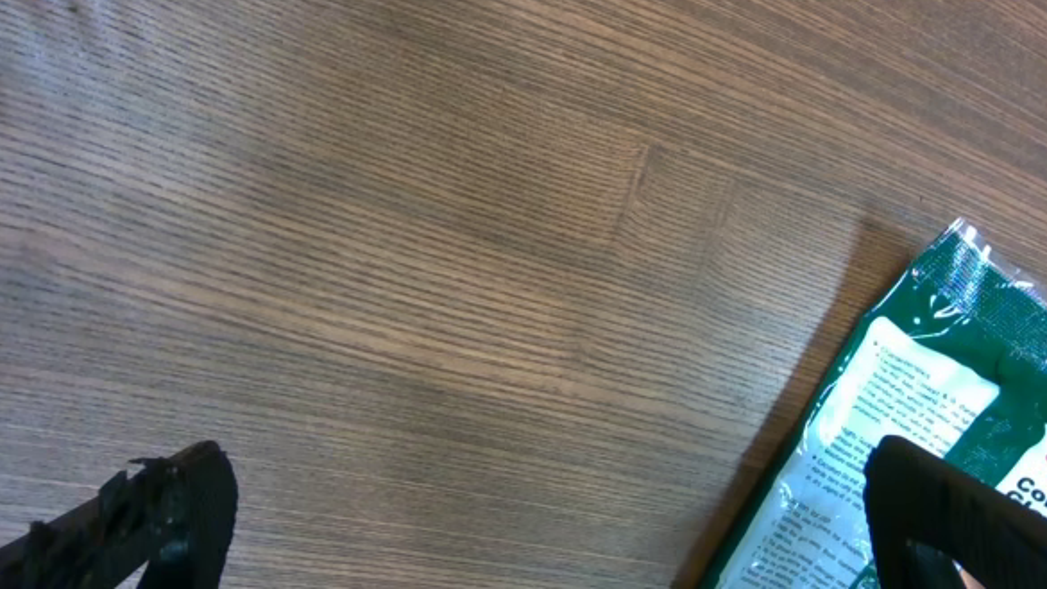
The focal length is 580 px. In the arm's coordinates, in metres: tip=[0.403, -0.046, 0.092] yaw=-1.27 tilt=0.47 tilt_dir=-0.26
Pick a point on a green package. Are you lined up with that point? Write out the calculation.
Green package: at (978, 371)
Spot straight below the gripper: (480, 348)
Offset right in the image ≈ 0.196 m
Offset up in the image ≈ -0.014 m
Image right, in the arm's axes = (cos(yaw), sin(yaw)) = (cos(-1.27), sin(-1.27)) = (0.296, -0.955)
Image up, in the arm's axes = (-sin(yaw), cos(yaw)) = (0.955, 0.296)
Move = offset right × image right + offset up × image up = 0.196 × (0.296, -0.955) + (-0.014) × (0.955, 0.296) = (0.045, -0.191) m
New position = tip + move = (0.403, -0.046) + (0.045, -0.191) = (0.448, -0.237) m
Length of the move = √(0.045² + (-0.191)²) = 0.196 m
Lined up (within 0.02 m)? 0.196 ≥ 0.02, so no
